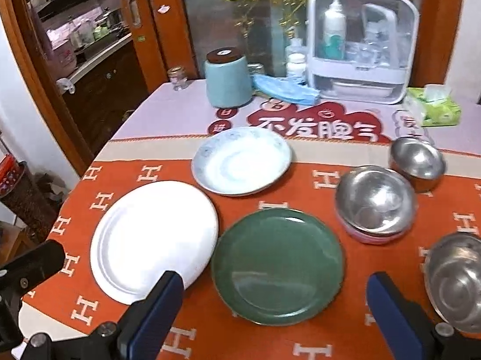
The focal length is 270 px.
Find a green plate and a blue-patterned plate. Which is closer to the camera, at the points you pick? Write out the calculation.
Green plate: pixel (278, 266), depth ≈ 36.0 cm
Blue-patterned plate: pixel (242, 160), depth ≈ 49.5 cm
Depths: 36.0 < 49.5
Closer to the camera: green plate
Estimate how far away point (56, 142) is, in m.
1.010
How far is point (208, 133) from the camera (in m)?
0.571
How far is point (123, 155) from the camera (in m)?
0.543
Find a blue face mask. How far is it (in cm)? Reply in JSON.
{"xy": [285, 87], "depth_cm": 61.3}
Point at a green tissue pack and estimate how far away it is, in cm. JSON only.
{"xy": [436, 109], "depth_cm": 52.8}
